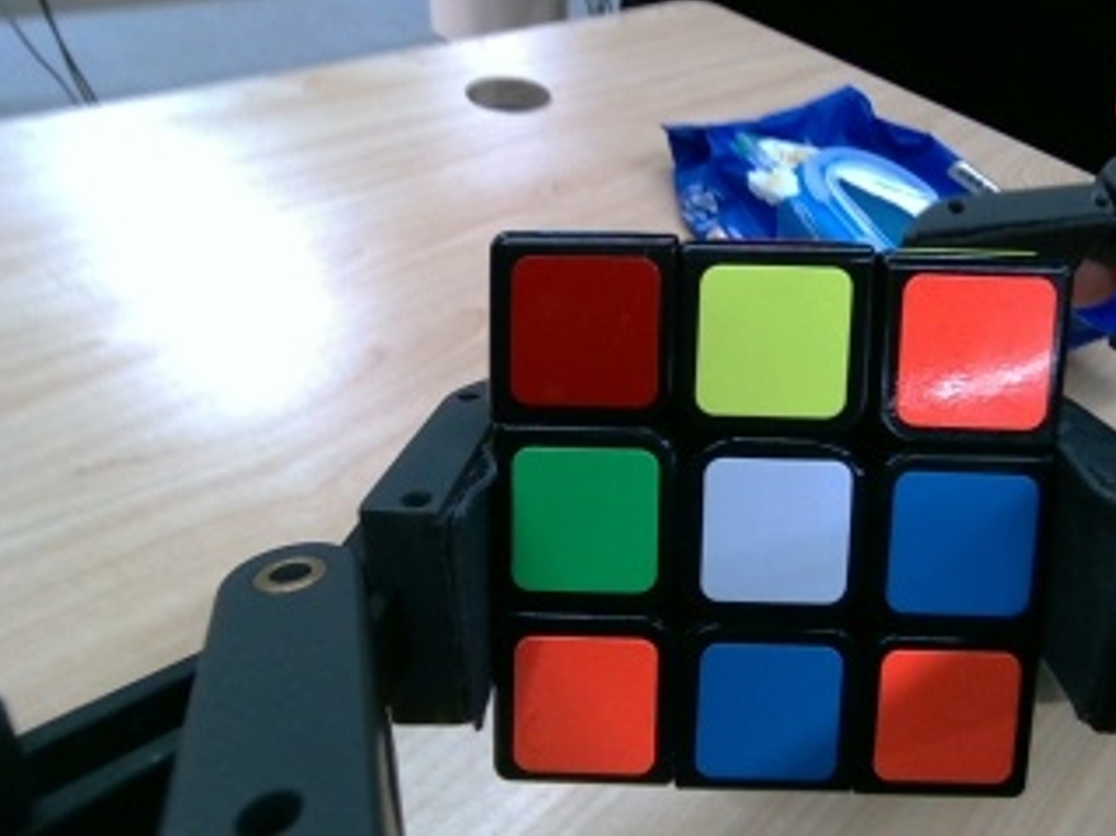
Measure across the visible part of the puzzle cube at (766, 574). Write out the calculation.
True size ≈ 6.0 cm
Endpoints: (758, 785), (781, 243)
Size in pixels = sqrt((781 - 758)^2 + (785 - 243)^2) = 542 px
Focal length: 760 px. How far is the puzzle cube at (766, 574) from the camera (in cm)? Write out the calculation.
Depth = focal length * true size / size in pixels = 760 * 6.0 / 542 = 8.4 cm
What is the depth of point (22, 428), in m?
0.232
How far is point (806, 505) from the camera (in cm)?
8.1
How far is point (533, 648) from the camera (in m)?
0.085
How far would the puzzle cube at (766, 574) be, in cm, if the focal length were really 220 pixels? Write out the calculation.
Depth = focal length * true size / size in pixels = 220 * 6.0 / 542 = 2.4 cm
